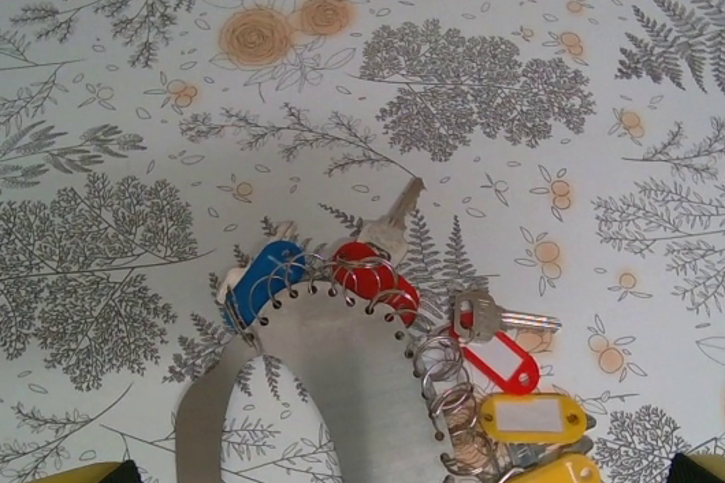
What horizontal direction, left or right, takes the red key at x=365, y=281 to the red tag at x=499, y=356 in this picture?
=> Right
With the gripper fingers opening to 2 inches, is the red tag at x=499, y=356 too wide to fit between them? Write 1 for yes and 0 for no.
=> 0
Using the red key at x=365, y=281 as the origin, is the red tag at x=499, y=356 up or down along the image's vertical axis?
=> Down
